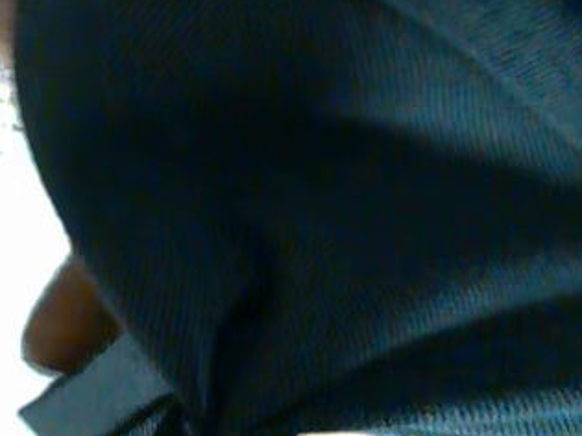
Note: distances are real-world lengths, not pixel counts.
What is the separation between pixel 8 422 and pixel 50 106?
0.080 m

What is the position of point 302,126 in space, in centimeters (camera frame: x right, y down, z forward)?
(0.2, -1.6, 10.8)

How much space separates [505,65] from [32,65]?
0.085m

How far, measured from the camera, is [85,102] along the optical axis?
9.3 cm

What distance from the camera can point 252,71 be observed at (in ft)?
0.322

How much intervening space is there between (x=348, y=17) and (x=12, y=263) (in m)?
0.075

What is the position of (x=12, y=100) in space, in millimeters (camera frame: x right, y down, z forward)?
(-45, -19, 92)

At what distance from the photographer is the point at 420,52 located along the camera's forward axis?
10.9cm

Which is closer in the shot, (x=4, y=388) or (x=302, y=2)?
(x=302, y=2)

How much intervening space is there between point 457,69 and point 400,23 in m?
0.016

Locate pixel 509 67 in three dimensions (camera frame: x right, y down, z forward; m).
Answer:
(0.040, -0.028, 0.117)

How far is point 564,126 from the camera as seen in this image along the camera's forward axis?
0.423 feet

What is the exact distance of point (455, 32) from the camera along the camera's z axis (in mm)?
109

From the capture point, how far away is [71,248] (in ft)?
0.362

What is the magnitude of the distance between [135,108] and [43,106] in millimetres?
15

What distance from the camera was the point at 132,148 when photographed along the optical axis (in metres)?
0.099

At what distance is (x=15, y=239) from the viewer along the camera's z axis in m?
0.106

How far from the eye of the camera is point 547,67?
0.120 meters
